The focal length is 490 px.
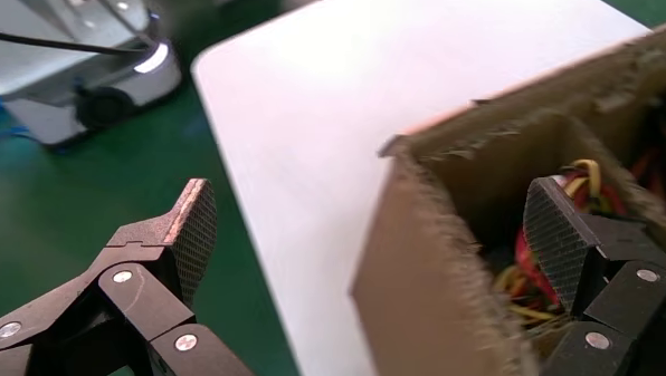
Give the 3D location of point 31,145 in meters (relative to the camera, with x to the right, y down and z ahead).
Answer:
(-1.141, -0.162, 1.840)

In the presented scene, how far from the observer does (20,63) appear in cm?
150.8

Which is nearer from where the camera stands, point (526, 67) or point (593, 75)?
point (593, 75)

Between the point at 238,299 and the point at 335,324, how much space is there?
0.849 meters

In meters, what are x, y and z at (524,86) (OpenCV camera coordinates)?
(0.098, -0.052, 0.245)

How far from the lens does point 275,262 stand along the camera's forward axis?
555mm

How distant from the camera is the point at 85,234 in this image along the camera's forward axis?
152.1cm

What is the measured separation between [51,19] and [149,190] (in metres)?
0.599

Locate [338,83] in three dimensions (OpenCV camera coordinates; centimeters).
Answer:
(0.8, -15.3, 70.5)

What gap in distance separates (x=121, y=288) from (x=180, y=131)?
168.5 centimetres

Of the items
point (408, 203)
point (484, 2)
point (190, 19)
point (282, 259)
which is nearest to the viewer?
point (408, 203)

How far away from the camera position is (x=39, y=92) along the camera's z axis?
156.3 centimetres

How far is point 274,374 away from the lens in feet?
3.842

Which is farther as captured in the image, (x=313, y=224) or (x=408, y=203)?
(x=313, y=224)

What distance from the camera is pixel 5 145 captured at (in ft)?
6.156

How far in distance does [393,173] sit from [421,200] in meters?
0.031

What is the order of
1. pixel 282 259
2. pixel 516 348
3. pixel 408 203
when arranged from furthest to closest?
pixel 282 259
pixel 408 203
pixel 516 348

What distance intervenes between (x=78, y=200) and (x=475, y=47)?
1420mm

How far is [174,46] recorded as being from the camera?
6.309 feet

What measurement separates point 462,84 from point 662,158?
1.292ft

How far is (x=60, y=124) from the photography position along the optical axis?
168.0 centimetres

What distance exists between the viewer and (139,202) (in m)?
1.550

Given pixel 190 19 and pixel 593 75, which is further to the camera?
pixel 190 19
